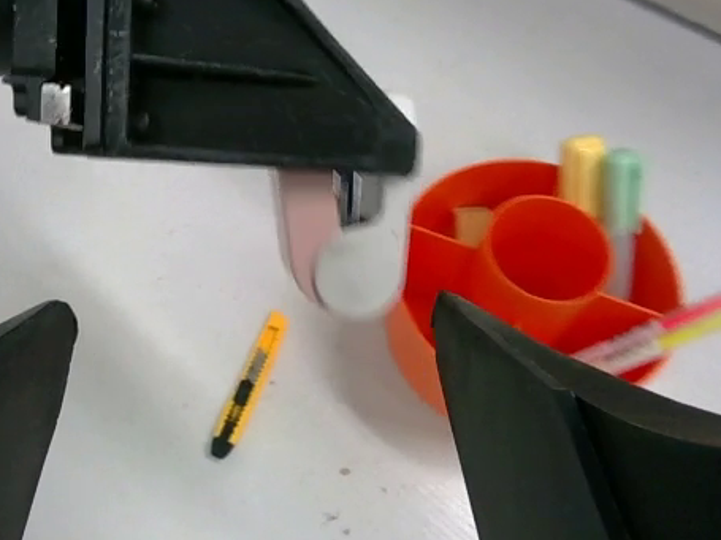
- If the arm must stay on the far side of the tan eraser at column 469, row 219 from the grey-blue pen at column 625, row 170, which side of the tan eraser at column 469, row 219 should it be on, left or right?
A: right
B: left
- B
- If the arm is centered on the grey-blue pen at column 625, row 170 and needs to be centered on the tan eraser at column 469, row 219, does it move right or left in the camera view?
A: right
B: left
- B
